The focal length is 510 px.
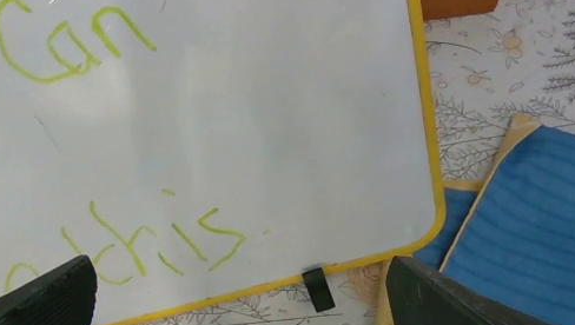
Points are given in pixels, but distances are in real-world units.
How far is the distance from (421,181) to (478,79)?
0.138 metres

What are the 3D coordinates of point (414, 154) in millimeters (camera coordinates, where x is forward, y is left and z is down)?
(281, -67, -4)

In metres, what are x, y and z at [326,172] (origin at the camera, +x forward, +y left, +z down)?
(0.280, -0.021, 0.006)

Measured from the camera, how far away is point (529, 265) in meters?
0.309

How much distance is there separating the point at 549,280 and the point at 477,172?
8.6 centimetres

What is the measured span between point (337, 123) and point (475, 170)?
5.53 inches

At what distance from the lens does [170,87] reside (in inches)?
9.76

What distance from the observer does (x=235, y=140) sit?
10.43 inches

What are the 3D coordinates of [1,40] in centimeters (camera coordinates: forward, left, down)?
(22.8, 13.1, -5.6)

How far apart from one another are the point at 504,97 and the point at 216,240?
0.764ft

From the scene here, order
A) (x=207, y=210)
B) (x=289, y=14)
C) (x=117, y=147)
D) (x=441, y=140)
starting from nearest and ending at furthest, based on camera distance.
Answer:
(x=289, y=14) < (x=117, y=147) < (x=207, y=210) < (x=441, y=140)

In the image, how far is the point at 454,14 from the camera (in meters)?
0.413

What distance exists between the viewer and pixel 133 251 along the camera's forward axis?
0.291 meters

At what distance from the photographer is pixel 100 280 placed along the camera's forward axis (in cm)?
29.9

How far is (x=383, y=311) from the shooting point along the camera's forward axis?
313mm

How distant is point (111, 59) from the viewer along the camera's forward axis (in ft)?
0.781

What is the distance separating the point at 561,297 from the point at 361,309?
0.115 metres

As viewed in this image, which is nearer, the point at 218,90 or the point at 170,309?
the point at 218,90

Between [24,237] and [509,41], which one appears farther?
[509,41]

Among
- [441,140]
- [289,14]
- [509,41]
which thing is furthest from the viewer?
[509,41]

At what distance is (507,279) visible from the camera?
0.306 metres

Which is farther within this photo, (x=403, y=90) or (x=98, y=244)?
(x=98, y=244)

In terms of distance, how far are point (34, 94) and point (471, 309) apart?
8.70 inches
